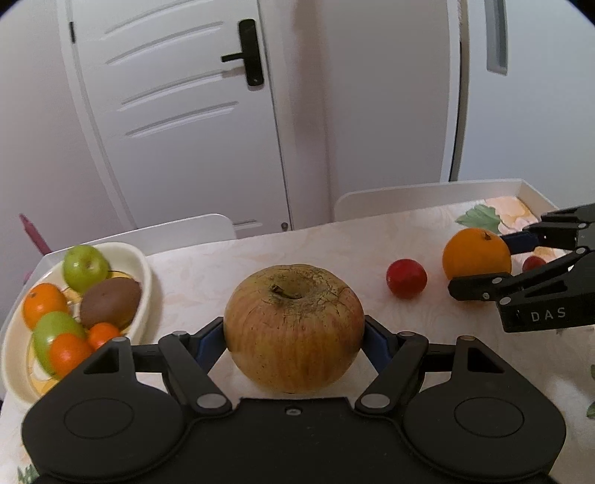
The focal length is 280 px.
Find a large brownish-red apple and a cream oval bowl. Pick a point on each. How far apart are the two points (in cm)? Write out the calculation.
Large brownish-red apple: pixel (293, 327), depth ≈ 10.8 cm
Cream oval bowl: pixel (143, 268), depth ≈ 21.8 cm
Gap in the image plane ≈ 13.3 cm
Depth gap = 21.8 − 10.8 = 11.0 cm
Total distance = √(gap in the image plane² + depth gap²) = √(13.3² + 11.0²) = 17.3 cm
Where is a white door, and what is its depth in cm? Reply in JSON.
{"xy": [186, 111], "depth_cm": 91.1}
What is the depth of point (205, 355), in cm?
11.2
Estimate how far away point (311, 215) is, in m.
1.308
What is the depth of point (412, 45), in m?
0.296
